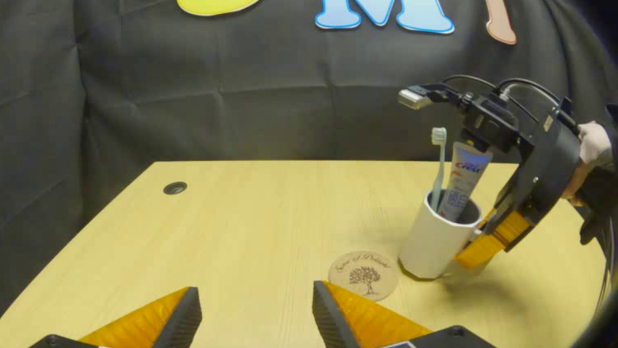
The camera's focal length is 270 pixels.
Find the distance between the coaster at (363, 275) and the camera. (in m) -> Roughly 0.35 m.
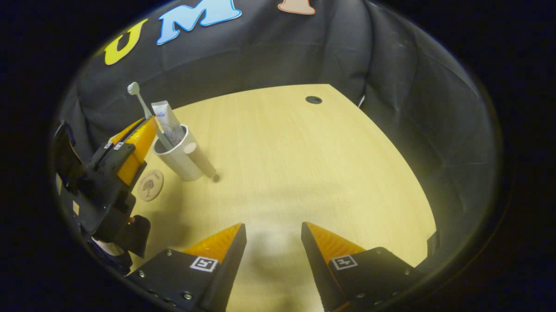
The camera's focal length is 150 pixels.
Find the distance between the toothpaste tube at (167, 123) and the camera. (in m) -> Roughly 0.19 m.
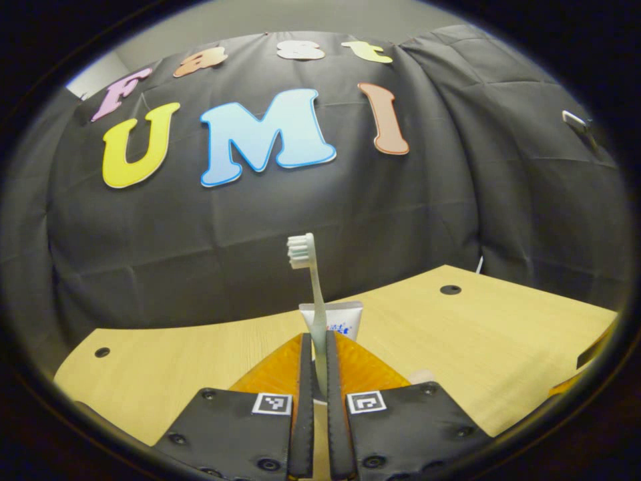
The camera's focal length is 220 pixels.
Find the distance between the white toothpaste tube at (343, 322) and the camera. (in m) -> Roughly 0.16 m.
